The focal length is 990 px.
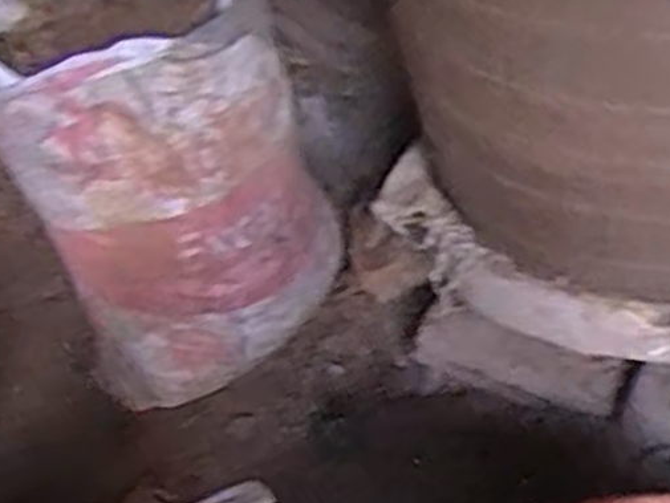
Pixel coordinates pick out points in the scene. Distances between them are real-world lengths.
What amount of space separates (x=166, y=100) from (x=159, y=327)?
0.245 metres

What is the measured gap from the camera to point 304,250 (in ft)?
3.395

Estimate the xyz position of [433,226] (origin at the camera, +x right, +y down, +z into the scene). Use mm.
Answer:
(81, -20, 825)

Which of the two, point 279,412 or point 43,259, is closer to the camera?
point 279,412

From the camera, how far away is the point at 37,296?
1.195 m

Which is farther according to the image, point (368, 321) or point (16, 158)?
point (368, 321)

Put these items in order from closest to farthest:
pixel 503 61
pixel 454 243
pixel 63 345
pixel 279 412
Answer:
1. pixel 503 61
2. pixel 454 243
3. pixel 279 412
4. pixel 63 345

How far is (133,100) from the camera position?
2.839 ft

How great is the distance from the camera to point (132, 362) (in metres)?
1.044

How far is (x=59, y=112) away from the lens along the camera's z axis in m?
0.854

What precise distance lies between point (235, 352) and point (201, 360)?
36 millimetres

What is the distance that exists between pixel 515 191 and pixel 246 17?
0.337 metres

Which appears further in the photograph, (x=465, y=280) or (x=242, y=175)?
(x=242, y=175)

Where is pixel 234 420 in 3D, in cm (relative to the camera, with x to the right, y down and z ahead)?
(-10.7, 17.9, 105.1)

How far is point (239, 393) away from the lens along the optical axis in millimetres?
1071

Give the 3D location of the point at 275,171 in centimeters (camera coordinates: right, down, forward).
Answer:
(-5.7, -7.5, 96.9)

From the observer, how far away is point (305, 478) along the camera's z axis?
0.972m

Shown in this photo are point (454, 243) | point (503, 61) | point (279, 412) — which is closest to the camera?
point (503, 61)

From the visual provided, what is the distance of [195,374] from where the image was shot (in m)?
1.039

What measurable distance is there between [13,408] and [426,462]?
496mm

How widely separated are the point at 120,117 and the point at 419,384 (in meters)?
0.388

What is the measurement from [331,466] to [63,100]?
0.421 meters

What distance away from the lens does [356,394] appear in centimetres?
103.2
